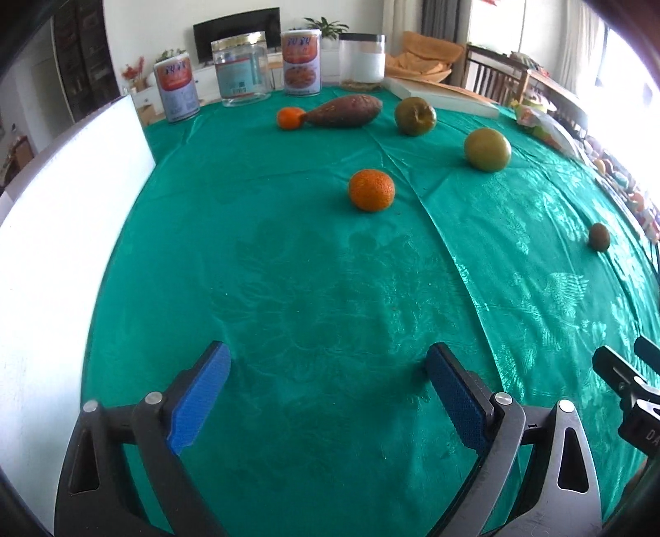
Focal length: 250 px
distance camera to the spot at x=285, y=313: 131 millimeters
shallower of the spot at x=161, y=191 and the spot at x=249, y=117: The spot at x=161, y=191
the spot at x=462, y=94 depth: 338 millimeters
